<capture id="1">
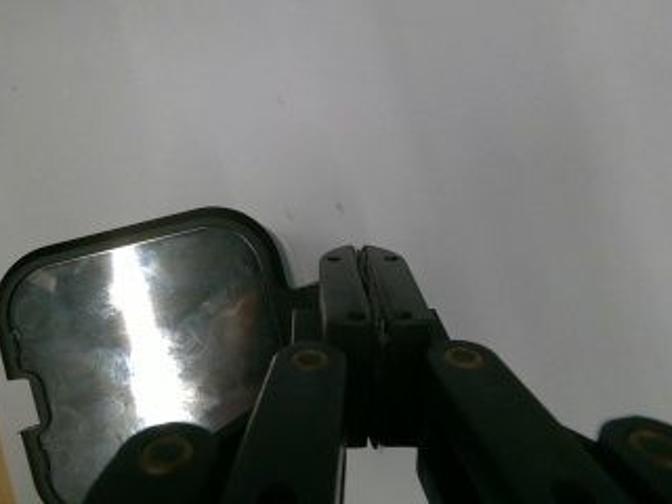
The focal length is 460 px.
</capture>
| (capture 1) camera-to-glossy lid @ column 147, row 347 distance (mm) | 112 |
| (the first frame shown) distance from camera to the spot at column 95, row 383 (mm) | 112 |
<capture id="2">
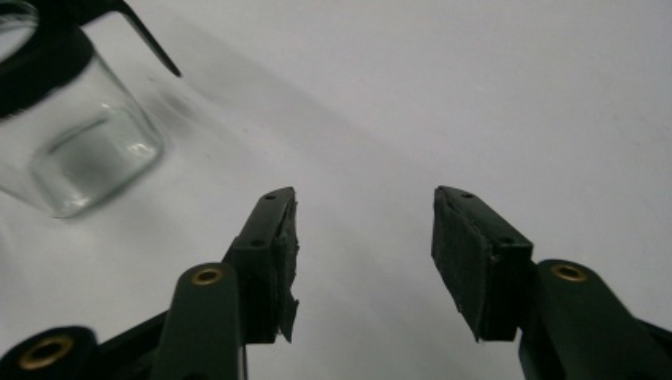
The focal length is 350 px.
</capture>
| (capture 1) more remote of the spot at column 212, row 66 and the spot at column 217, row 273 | spot at column 212, row 66 |
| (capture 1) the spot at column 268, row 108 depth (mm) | 199 |
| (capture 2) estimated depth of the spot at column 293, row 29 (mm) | 261 |
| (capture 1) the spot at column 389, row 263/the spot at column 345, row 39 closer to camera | spot at column 389, row 263 |
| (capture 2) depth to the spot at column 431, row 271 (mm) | 163 |
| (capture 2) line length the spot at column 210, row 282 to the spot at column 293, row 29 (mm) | 240 |
